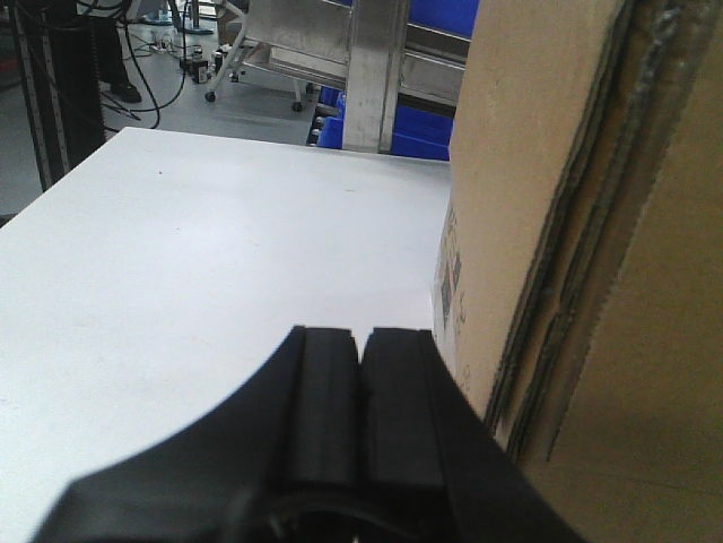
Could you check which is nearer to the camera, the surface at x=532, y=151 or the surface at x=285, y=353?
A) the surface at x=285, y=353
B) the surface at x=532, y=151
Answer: A
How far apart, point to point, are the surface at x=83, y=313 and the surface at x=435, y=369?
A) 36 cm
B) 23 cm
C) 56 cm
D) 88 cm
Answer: A
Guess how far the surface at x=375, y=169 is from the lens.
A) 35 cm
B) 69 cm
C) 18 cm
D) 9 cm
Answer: B
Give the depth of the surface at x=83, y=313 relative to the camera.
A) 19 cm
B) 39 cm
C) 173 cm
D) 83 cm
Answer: B
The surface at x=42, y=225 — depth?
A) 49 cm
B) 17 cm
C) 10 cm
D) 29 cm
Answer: A
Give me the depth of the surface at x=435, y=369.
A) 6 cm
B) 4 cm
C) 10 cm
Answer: C
